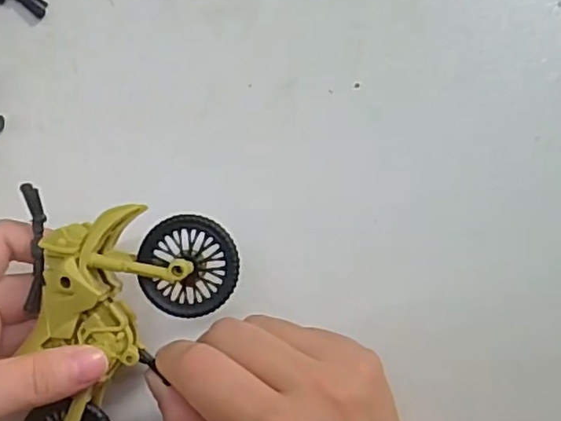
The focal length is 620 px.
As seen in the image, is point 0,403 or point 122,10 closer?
point 0,403

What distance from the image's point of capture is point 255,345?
0.206m

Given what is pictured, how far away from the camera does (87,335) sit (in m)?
0.219

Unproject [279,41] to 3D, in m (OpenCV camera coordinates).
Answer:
(-0.002, -0.076, 0.291)

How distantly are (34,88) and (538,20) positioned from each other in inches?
9.03

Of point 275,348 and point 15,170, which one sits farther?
point 15,170

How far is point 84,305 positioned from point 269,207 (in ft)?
0.330

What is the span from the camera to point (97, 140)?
0.281m

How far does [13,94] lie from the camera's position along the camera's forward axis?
277 millimetres

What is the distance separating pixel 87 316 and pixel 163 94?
0.371 ft

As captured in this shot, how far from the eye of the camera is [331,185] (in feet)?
0.940

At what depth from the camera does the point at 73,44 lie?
0.934ft

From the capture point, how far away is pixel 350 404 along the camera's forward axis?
7.78 inches

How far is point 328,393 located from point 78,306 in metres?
0.091

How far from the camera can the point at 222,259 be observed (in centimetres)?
23.2

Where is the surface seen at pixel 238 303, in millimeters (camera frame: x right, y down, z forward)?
(-19, 42, 277)

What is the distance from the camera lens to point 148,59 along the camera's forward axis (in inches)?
11.26

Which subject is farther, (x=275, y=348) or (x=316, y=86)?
(x=316, y=86)

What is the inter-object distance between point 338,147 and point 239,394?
0.133 metres

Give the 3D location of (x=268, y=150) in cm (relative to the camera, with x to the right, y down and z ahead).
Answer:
(-0.6, -2.6, 28.3)

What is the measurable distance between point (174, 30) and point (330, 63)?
0.238 ft
